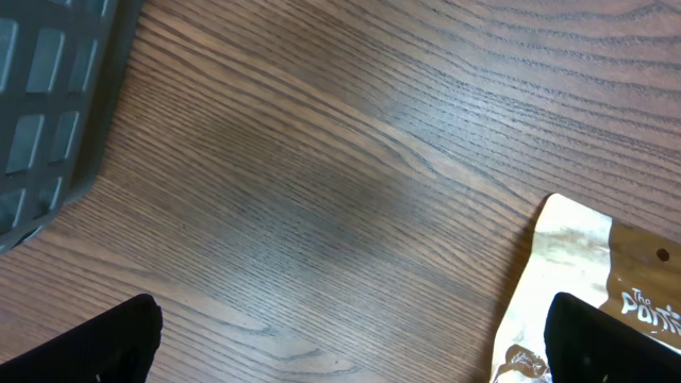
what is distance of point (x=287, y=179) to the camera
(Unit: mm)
220 millimeters.
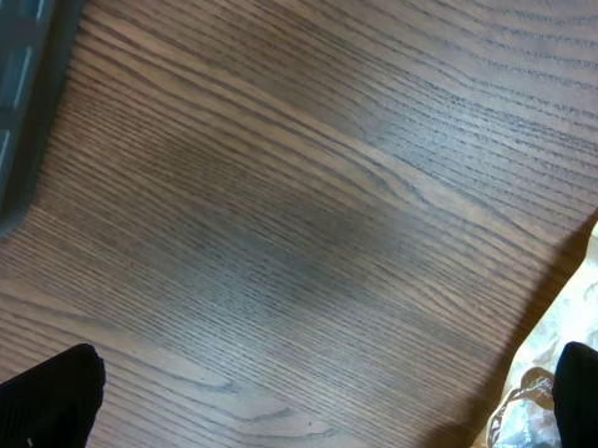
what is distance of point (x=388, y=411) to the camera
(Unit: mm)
240 millimeters.
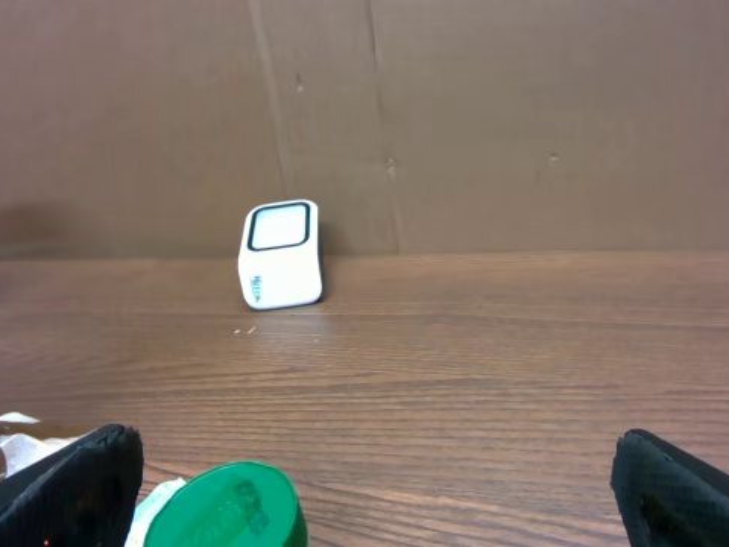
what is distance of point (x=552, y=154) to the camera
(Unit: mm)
546 millimeters.
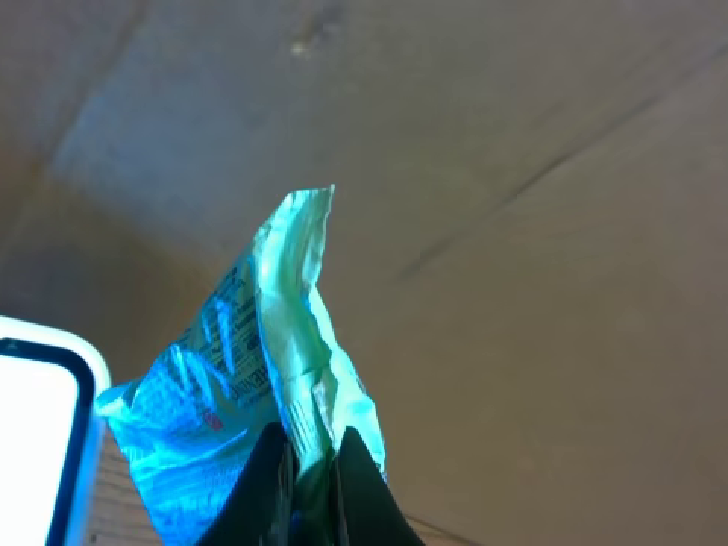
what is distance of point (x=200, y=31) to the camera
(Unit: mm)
151 millimeters.
